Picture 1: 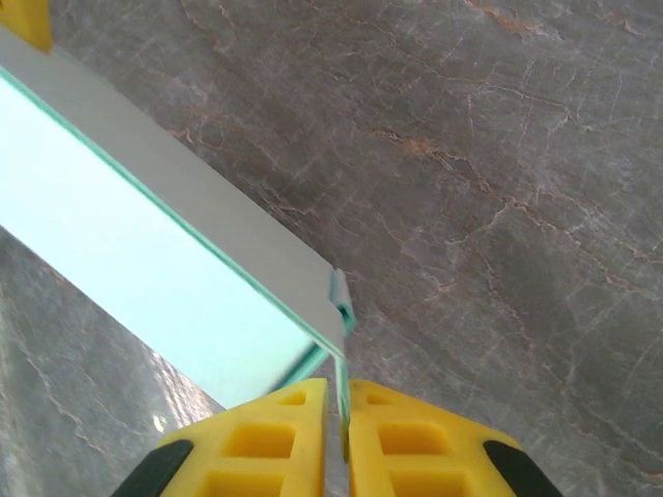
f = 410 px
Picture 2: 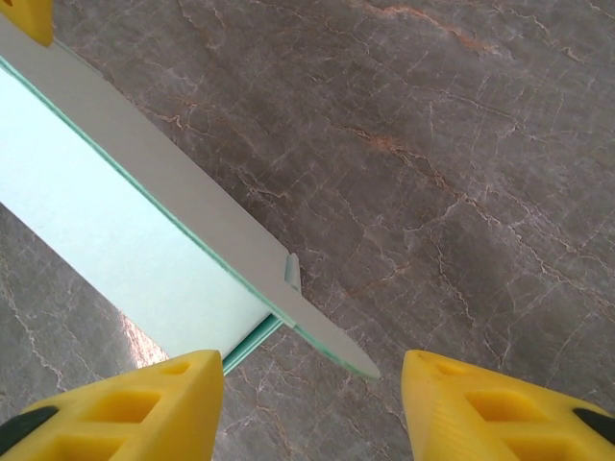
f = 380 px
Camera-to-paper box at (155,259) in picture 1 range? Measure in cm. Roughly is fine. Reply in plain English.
10cm, roughly.
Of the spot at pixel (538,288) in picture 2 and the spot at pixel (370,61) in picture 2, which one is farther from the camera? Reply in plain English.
The spot at pixel (370,61) in picture 2 is deeper.
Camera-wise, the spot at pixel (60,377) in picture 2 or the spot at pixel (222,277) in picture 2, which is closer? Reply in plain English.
That's the spot at pixel (222,277) in picture 2.
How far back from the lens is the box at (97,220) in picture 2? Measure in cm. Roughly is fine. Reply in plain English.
Close to 11cm.
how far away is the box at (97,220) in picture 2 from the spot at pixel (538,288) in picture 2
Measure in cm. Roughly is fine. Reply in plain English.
Somewhere around 22cm.
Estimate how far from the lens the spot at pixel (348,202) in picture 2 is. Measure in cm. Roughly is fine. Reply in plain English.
The camera is 24cm from the spot at pixel (348,202) in picture 2.
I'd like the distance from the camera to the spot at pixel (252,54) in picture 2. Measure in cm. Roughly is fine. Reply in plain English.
Roughly 29cm.
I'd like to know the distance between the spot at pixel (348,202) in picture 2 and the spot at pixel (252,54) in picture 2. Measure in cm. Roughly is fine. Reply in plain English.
14cm
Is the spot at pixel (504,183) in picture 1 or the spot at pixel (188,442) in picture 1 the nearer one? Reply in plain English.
Should be the spot at pixel (188,442) in picture 1.
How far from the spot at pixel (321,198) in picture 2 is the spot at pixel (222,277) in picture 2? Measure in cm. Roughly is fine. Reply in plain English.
That's roughly 14cm.
